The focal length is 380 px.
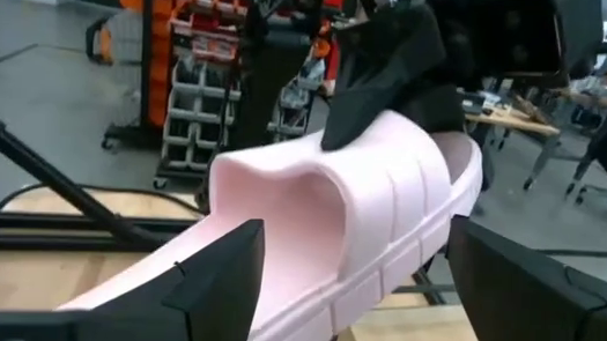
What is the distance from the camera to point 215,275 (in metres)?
0.070

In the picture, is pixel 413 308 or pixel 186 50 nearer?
pixel 413 308

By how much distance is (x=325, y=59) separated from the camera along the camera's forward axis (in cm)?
221.0

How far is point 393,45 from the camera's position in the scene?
7.51 inches

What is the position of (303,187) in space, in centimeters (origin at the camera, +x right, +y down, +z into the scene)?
(0.0, 0.8, 16.5)

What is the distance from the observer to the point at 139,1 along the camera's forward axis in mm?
2279

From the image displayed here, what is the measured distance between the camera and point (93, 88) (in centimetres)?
354.2

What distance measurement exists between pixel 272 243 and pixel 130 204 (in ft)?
2.105

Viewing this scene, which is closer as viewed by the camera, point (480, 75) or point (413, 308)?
point (480, 75)

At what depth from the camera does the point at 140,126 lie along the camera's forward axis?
2.612 m

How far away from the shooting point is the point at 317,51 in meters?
2.153

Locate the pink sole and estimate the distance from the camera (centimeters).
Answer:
(385, 225), 14.7 centimeters

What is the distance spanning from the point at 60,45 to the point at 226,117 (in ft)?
11.396

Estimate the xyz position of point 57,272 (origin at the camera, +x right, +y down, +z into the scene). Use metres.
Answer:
(-0.362, 0.150, 0.558)

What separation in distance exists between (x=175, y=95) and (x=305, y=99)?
755 millimetres

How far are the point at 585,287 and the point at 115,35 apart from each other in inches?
109.70

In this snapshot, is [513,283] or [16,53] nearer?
[513,283]

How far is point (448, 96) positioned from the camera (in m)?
0.205
